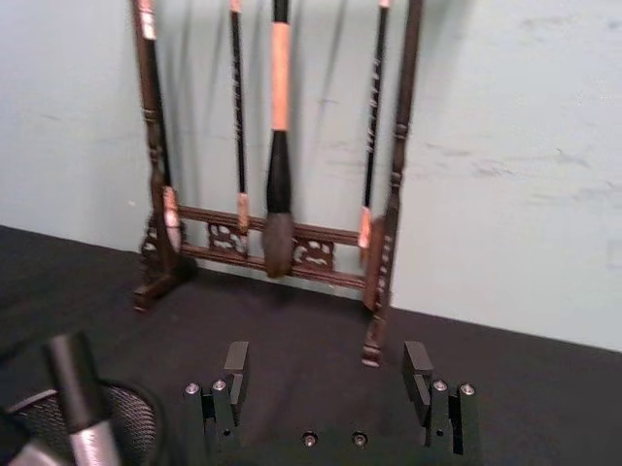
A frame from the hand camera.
Locate any holder and estimate the distance from the camera (cm).
Answer:
x=137, y=423, 20 centimetres
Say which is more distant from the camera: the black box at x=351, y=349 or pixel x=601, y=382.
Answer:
Black box not visible
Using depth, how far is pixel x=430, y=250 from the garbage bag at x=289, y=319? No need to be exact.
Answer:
Not in this picture
Depth ordering question: pixel x=24, y=118 in front of pixel x=531, y=225 relative to the camera?
Answer:
No
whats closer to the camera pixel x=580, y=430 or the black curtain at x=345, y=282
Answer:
Black curtain not found
